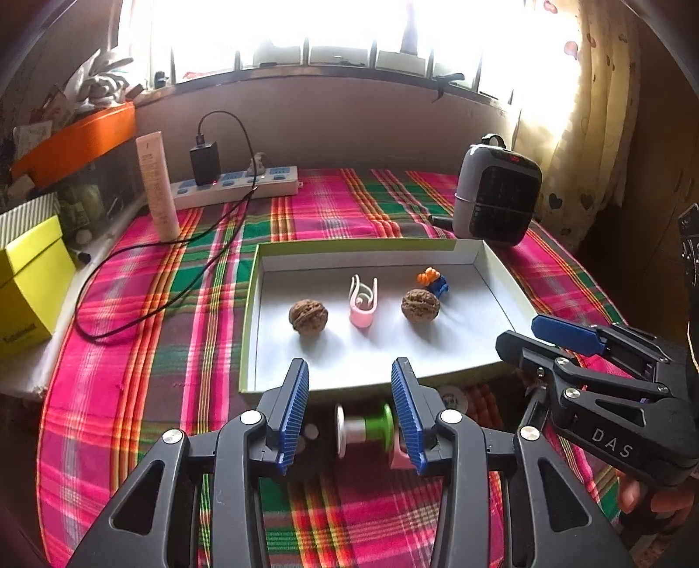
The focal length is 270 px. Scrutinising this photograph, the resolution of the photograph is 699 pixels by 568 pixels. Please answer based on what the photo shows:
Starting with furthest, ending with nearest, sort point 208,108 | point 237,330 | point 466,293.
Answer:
1. point 208,108
2. point 466,293
3. point 237,330

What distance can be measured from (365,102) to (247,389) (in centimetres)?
56.1

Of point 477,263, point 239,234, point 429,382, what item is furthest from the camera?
point 239,234

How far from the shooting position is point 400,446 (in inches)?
5.38

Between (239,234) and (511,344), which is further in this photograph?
(239,234)

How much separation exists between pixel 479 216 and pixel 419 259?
0.106 meters

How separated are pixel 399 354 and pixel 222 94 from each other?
55.3cm

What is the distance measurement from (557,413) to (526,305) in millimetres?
161

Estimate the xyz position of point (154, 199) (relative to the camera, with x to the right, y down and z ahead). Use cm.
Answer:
(-24.1, -11.9, 25.3)

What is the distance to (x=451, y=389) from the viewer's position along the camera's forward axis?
0.166m

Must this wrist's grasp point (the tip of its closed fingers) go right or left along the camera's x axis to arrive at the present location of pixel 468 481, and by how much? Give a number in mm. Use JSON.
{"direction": "right", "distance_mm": 29}

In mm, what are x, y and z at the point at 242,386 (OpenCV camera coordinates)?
(-62, 52, 142)

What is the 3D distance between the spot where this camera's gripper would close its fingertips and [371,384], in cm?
2.6

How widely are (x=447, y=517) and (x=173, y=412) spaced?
190 millimetres

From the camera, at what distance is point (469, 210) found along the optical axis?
292 mm

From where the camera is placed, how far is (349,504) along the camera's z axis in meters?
0.126

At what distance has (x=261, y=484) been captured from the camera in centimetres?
12.9

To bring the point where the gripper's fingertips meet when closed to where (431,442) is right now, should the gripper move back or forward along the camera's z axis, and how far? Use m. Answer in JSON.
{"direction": "back", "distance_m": 0.059}

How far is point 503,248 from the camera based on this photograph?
0.332 m

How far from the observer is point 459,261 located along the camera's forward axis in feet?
0.942

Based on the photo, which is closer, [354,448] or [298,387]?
[298,387]

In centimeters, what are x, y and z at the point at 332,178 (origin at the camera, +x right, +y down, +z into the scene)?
(-3.1, -21.5, 45.6)

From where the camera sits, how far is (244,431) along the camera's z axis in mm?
69

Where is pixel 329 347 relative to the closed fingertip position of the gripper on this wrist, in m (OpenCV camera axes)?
(-0.015, 0.004, 0.074)

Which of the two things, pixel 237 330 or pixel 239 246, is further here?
pixel 239 246

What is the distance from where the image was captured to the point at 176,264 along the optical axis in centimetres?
26.2

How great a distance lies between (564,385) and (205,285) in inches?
11.51
